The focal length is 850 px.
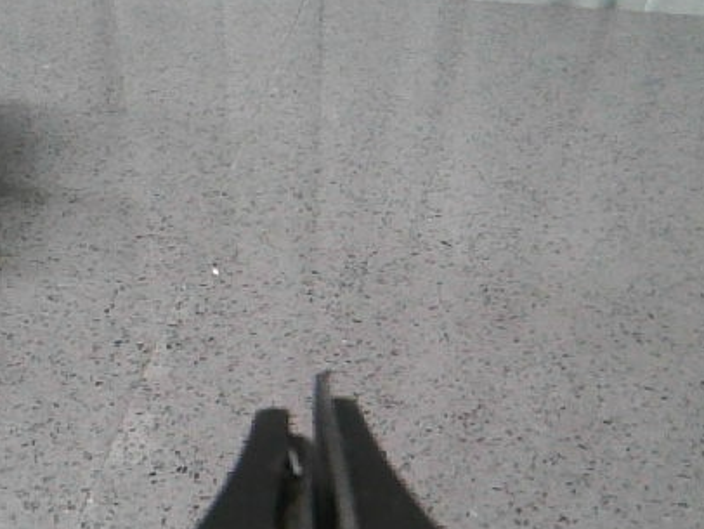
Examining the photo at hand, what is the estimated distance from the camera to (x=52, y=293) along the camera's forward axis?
1.262ft

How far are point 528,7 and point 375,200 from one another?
32.7 cm

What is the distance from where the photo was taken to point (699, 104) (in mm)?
579

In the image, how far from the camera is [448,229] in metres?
0.446

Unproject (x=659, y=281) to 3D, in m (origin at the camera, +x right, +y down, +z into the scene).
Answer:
(0.147, 0.008, 0.423)

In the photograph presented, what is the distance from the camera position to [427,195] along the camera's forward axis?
1.544 ft

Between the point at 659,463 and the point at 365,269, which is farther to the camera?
the point at 365,269

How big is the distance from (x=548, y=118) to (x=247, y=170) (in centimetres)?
20.2

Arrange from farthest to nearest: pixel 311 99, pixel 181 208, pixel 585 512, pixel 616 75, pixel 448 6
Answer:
pixel 448 6, pixel 616 75, pixel 311 99, pixel 181 208, pixel 585 512

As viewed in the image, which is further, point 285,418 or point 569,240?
point 569,240

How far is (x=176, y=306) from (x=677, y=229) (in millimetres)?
262

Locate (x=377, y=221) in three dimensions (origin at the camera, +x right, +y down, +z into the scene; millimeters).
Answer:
(13, -23, 448)

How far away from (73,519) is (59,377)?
0.231 ft

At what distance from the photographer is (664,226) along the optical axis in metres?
0.462

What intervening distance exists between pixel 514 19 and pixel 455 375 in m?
0.411

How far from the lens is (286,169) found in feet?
1.591

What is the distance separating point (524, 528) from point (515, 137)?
284 millimetres

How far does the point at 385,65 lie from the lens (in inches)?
23.82

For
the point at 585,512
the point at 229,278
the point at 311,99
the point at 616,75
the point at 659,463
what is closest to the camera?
the point at 585,512

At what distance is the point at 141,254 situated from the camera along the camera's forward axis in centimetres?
41.3

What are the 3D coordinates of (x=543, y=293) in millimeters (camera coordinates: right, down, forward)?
(89, 14, 409)

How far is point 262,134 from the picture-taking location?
514 mm

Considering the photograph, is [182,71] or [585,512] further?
[182,71]
